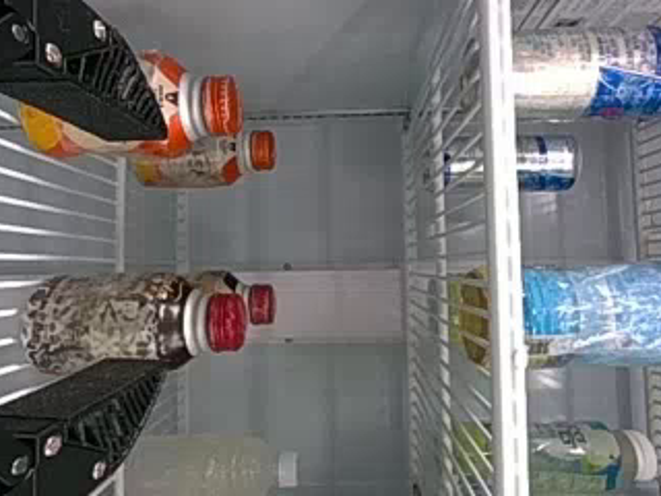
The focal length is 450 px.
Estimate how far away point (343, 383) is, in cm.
57.1
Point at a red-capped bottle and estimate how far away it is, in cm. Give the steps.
Pixel: (116, 315)
Endpoints: (23, 325), (244, 320)
Apparent span = sqrt((244 - 23)^2 + (325 - 320)^2) = 221 px
Real span ≈ 13.4 cm
Depth = focal length * real span / apparent span = 450 * 13.4 / 221 = 27.3 cm
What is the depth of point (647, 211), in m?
0.532
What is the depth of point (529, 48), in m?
0.256
